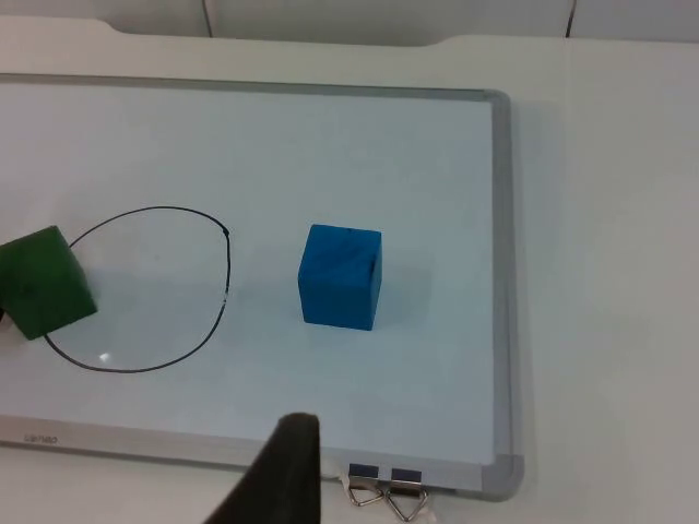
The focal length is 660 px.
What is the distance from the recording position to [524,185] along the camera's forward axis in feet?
1.834

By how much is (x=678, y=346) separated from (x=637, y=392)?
50 millimetres

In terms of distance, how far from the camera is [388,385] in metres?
0.435

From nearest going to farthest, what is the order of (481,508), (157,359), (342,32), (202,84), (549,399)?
1. (481,508)
2. (549,399)
3. (157,359)
4. (202,84)
5. (342,32)

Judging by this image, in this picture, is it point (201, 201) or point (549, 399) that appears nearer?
point (549, 399)

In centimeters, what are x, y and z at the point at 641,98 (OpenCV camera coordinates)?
(27.3, -17.0, 62.6)

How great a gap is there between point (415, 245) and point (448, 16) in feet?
1.093

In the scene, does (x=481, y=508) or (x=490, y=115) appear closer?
(x=481, y=508)

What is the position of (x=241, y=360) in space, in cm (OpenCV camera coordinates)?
(-7.3, 5.5, 45.4)

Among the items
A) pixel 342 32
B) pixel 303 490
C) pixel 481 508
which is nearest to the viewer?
pixel 303 490

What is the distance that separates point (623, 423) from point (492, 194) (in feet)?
0.690

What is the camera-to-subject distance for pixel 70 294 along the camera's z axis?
44.4 cm

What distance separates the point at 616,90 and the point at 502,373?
348 mm

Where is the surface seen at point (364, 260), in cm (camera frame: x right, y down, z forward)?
(1.0, -1.4, 43.5)

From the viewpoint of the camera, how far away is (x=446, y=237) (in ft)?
1.697

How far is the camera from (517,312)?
47.4 centimetres

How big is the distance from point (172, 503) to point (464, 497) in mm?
173

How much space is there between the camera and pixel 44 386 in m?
0.450

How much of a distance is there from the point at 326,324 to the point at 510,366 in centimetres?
12.8

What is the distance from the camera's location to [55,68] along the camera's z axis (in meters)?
0.704

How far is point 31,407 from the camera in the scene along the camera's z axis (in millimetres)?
441

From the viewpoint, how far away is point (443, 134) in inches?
23.46

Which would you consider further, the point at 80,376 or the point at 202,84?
the point at 202,84
